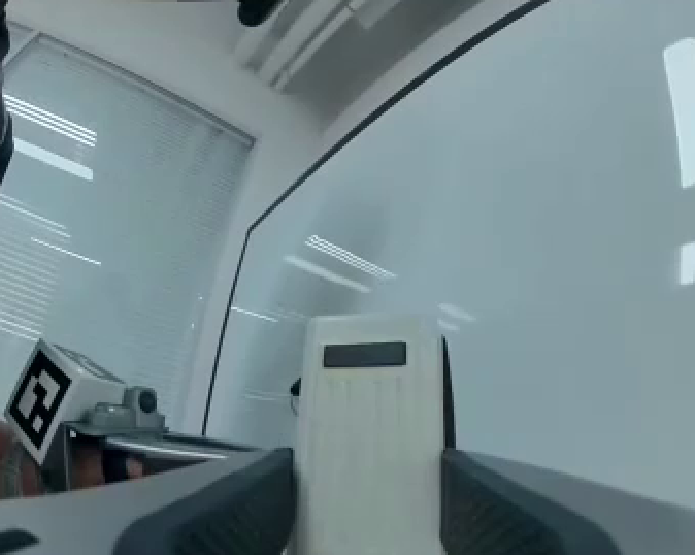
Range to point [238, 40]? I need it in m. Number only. 1.470
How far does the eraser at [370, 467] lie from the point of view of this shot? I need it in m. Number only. 0.101
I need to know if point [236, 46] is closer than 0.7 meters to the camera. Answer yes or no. no
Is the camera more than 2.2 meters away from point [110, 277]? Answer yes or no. no
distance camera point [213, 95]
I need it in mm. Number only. 1314
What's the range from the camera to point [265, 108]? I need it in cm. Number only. 146.2
